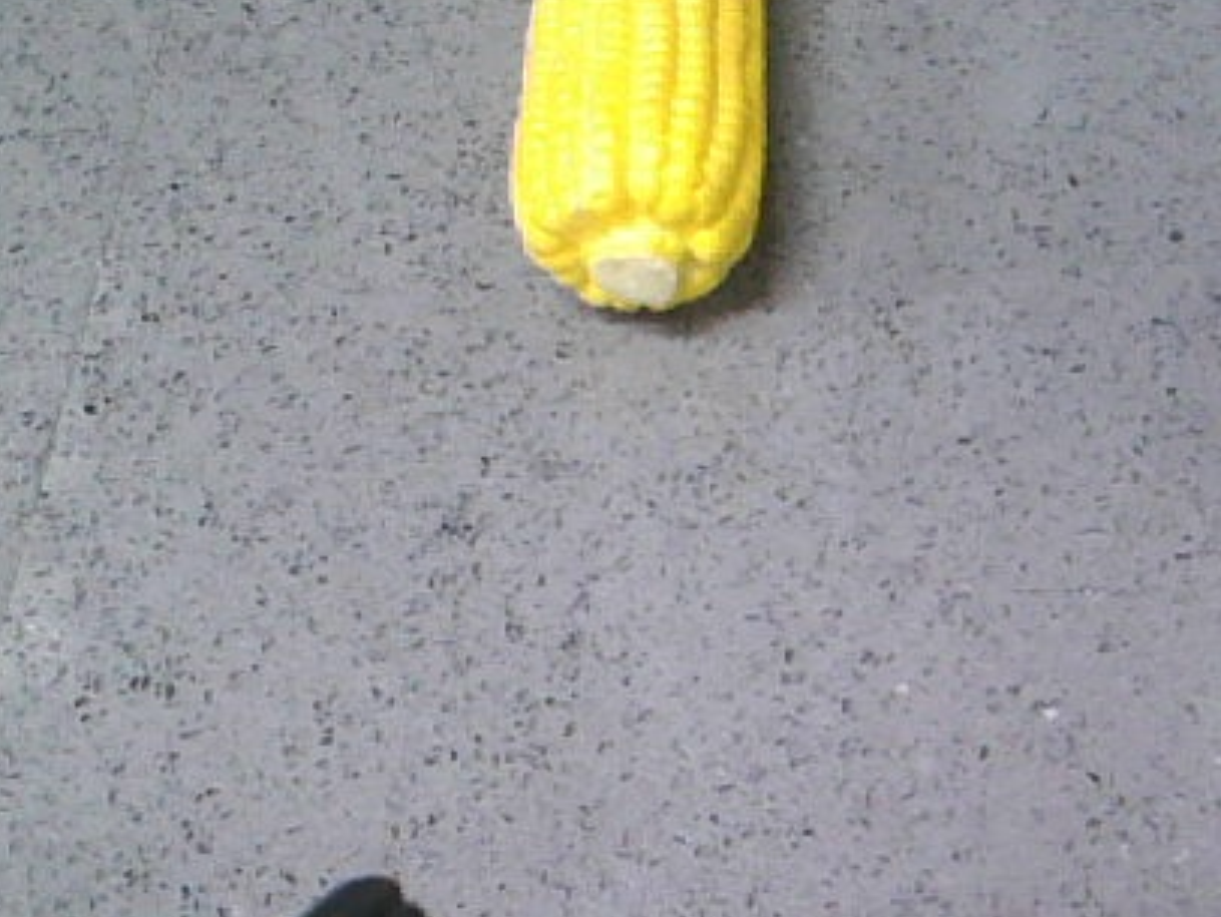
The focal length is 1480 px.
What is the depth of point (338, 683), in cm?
28.0
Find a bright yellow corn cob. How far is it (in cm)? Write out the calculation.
Pixel: (645, 115)
Endpoints: (524, 96), (762, 96)
Span in pixels = 762 - 524 = 238 px
Physical span ≈ 4.9 cm
Distance from the camera = focal length · physical span / span in pixels = 1480 · 4.9 / 238 = 30.5 cm
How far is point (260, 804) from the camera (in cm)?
26.9
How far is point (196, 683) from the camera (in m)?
0.28
